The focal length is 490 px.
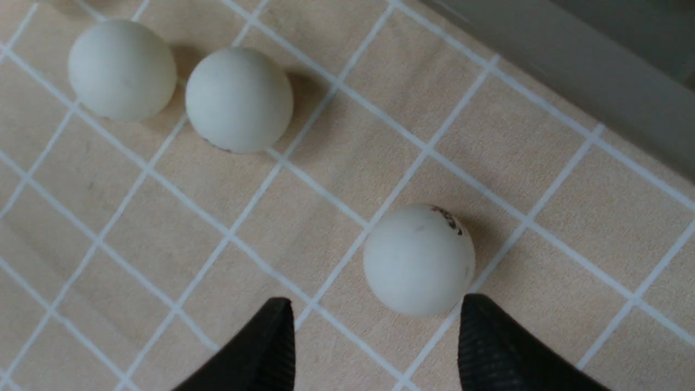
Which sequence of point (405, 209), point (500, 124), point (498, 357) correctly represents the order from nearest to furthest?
point (498, 357), point (405, 209), point (500, 124)

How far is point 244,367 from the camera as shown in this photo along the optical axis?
8.4cm

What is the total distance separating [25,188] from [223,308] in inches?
4.52

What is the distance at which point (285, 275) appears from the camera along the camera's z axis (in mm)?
210

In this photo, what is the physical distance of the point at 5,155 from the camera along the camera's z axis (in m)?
0.238

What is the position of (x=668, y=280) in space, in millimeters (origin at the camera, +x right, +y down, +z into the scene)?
(115, 28, 183)

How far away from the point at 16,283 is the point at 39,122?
77 millimetres

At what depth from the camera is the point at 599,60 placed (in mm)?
107

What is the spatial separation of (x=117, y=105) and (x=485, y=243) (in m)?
0.157

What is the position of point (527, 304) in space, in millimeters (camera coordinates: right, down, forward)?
(66, 39, 191)

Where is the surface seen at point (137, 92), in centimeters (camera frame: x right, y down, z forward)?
(-8.8, -4.4, 19.7)

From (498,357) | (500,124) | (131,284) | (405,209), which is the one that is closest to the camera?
(498,357)

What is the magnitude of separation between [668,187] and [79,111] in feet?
0.834

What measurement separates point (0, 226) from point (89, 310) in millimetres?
63

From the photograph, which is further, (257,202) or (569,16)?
(257,202)

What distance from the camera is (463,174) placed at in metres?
0.199

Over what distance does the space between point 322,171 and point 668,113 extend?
5.22 inches

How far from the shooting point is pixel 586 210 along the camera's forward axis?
0.623 feet

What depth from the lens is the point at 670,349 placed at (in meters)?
0.182

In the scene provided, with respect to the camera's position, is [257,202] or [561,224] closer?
[561,224]

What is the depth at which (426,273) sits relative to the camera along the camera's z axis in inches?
6.44

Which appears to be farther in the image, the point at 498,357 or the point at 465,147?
the point at 465,147

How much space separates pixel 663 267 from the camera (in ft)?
0.603
